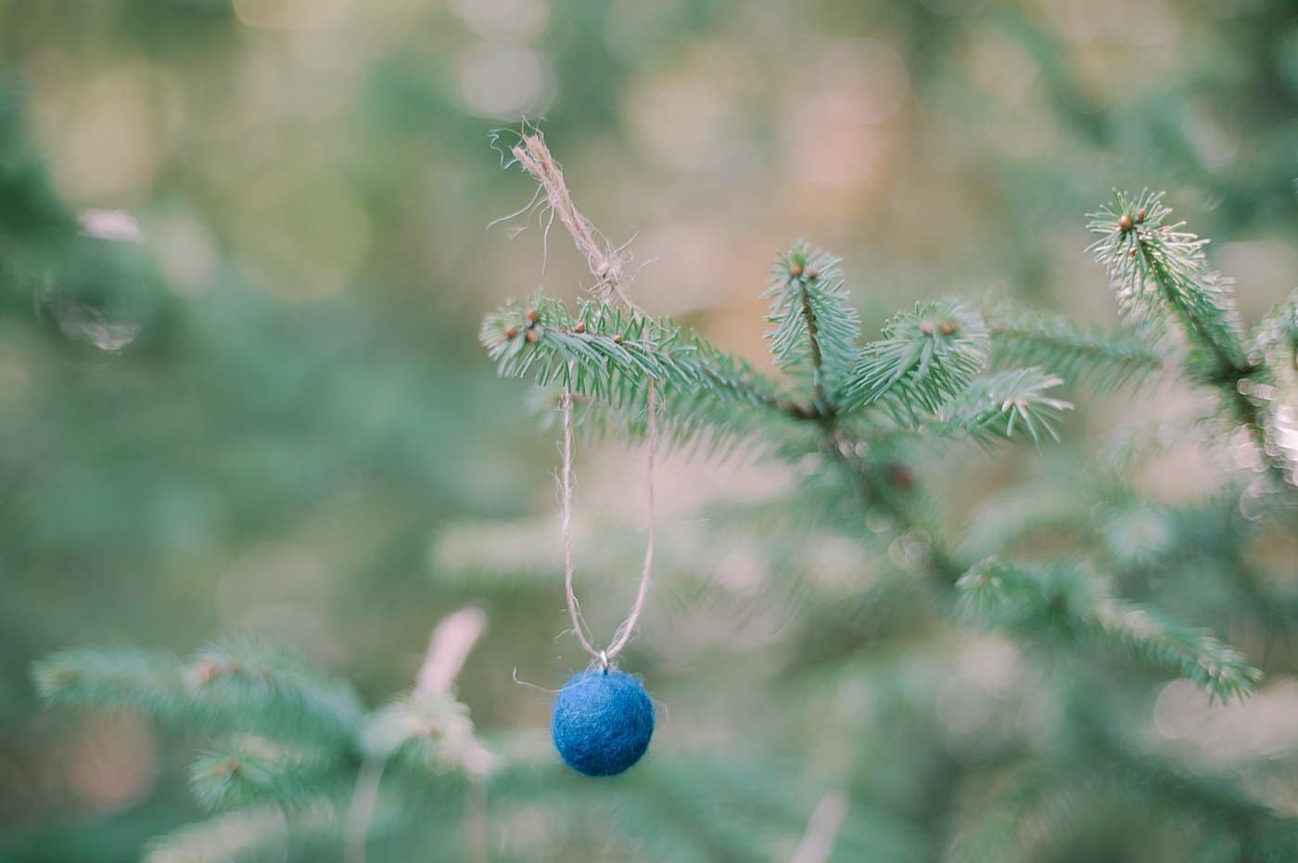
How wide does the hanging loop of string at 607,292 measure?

approximately 0.019 metres

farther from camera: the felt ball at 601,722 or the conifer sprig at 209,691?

the conifer sprig

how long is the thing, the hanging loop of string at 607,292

approximately 0.119 metres

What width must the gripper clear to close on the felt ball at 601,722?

approximately 0.022 metres

